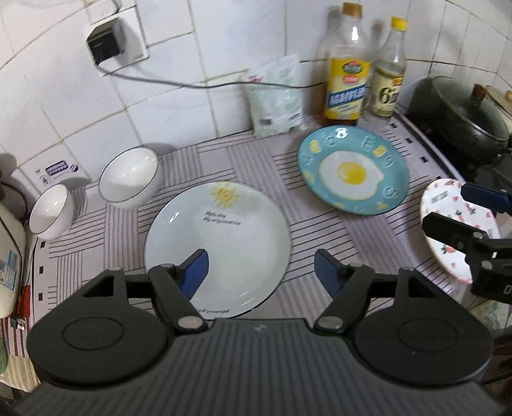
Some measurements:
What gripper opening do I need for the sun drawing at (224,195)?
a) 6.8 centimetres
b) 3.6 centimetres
b
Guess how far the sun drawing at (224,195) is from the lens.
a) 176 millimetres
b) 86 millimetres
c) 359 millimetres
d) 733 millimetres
c
